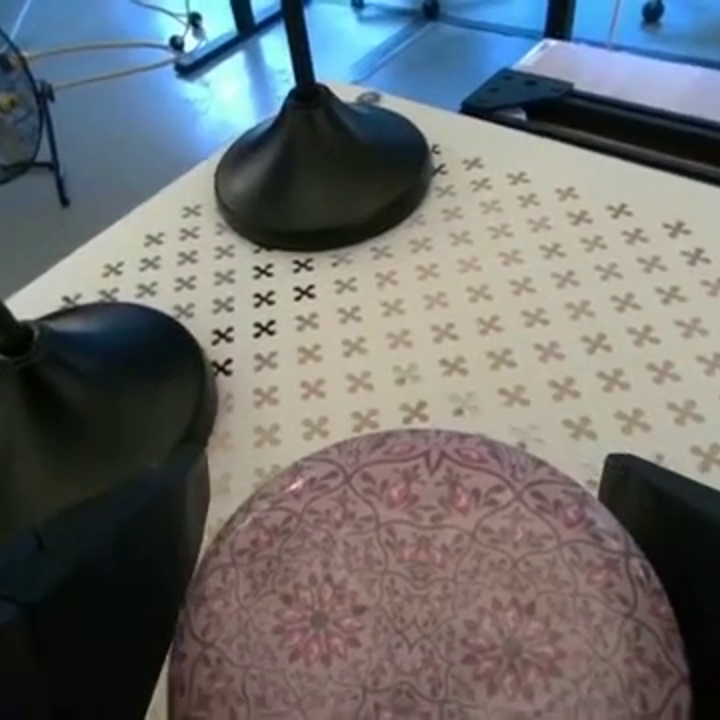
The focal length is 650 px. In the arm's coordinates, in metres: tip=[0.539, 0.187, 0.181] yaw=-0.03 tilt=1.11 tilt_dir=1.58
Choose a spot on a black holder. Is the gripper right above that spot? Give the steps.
Black holder: at (325, 173)
Where the gripper would land: (405, 542)
Offset right in the picture ≈ -0.015 m
Offset up in the picture ≈ 0.105 m
Picture right, in the arm's axes = (cos(yaw), sin(yaw)) = (cos(-0.03), sin(-0.03)) = (1.000, -0.030)
Picture up, in the arm's axes = (-sin(yaw), cos(yaw)) = (0.030, 1.000)
Move = offset right × picture right + offset up × picture up = -0.015 × (1.000, -0.030) + 0.105 × (0.030, 1.000) = (-0.012, 0.105) m
New position = tip + move = (0.539, 0.187) + (-0.012, 0.105) = (0.527, 0.292) m
Length of the move = √((-0.012)² + 0.105²) = 0.106 m
Lined up (within 0.02 m)? 0.106 ≥ 0.02, so no
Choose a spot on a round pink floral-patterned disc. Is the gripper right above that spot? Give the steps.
Round pink floral-patterned disc: at (427, 587)
Where the gripper would land: (405, 542)
Offset right in the picture ≈ 0.002 m
Offset up in the picture ≈ -0.027 m
Picture right, in the arm's axes = (cos(yaw), sin(yaw)) = (cos(-0.03), sin(-0.03)) = (1.000, -0.030)
Picture up, in the arm's axes = (-sin(yaw), cos(yaw)) = (0.030, 1.000)
Move = offset right × picture right + offset up × picture up = 0.002 × (1.000, -0.030) + (-0.027) × (0.030, 1.000) = (0.001, -0.027) m
New position = tip + move = (0.539, 0.187) + (0.001, -0.027) = (0.540, 0.160) m
Length of the move = √(0.001² + (-0.027)²) = 0.027 m
Lined up (within 0.02 m)? 0.027 ≥ 0.02, so no
